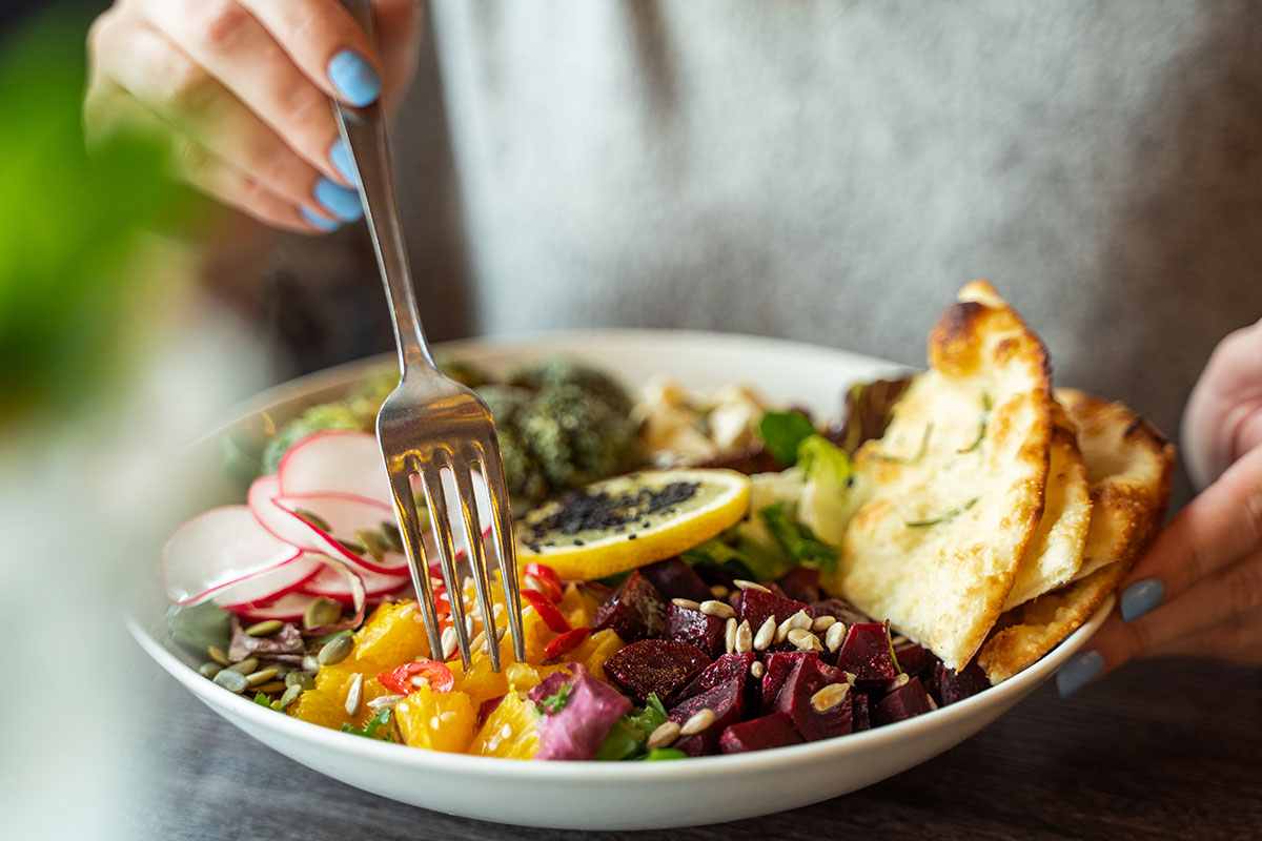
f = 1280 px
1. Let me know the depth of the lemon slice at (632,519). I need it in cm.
36.9 cm.
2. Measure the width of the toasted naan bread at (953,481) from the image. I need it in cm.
5.3 cm.
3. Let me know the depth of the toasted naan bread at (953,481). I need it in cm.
36.2 cm.
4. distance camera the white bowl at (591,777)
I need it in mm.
265 mm.
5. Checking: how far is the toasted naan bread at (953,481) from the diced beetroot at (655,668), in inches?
4.3 in.
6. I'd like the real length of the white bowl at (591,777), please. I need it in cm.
21.0 cm.
